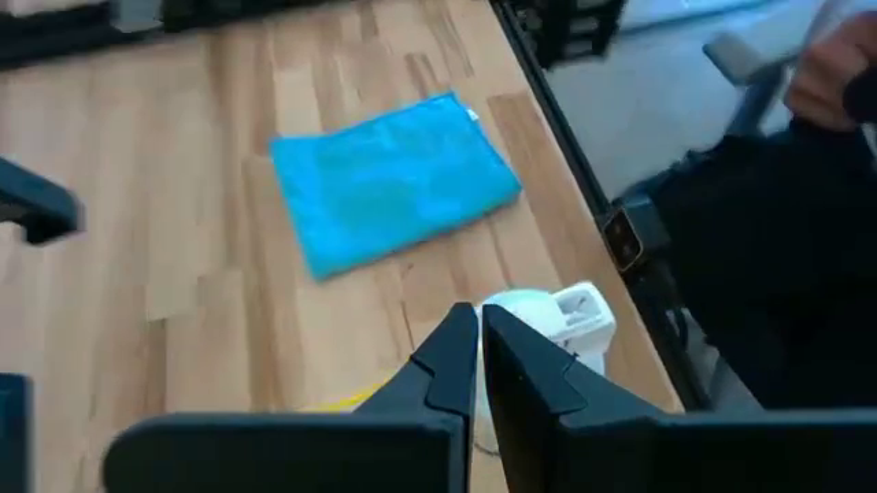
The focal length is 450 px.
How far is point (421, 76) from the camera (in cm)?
49.9
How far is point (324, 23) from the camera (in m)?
0.544
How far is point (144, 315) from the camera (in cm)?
38.1
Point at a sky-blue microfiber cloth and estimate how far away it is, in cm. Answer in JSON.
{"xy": [391, 185], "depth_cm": 42.0}
